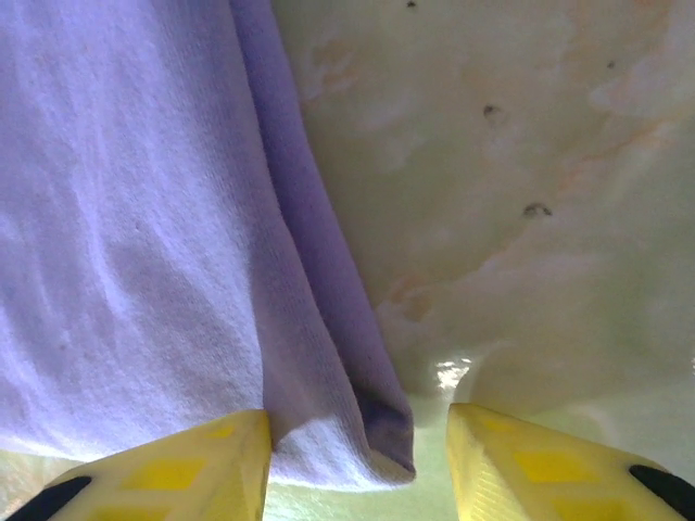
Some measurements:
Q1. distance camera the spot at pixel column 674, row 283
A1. That's 69 millimeters.

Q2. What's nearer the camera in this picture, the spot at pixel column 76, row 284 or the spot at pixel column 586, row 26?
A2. Pretty sure it's the spot at pixel column 586, row 26.

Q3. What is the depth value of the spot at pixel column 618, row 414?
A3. 79 millimeters or so.

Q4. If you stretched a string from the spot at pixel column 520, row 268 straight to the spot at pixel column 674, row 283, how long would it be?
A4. 24 millimeters or so.

